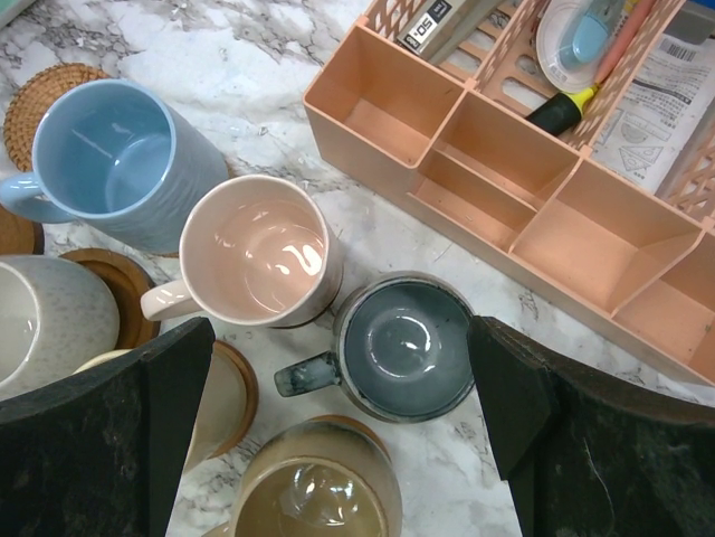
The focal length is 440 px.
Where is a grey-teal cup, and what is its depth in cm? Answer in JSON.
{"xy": [398, 357], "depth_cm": 31.3}
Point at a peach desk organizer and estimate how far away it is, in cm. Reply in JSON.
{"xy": [436, 139], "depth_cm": 26.6}
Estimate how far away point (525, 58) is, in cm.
36.0
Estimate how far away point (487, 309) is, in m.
0.335
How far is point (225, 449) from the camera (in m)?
0.324
